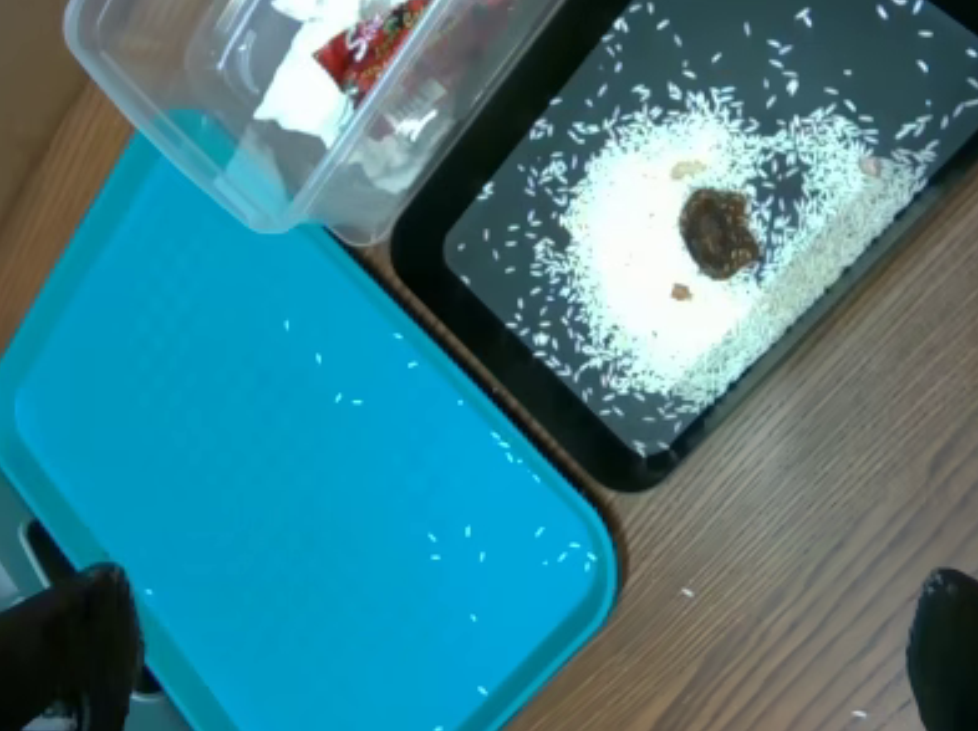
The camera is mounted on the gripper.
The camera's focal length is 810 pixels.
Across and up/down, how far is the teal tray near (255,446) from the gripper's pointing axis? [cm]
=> left 17, down 21
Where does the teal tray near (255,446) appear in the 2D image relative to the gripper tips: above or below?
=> above
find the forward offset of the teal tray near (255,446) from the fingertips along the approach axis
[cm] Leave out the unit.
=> 35
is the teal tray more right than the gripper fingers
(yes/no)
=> no
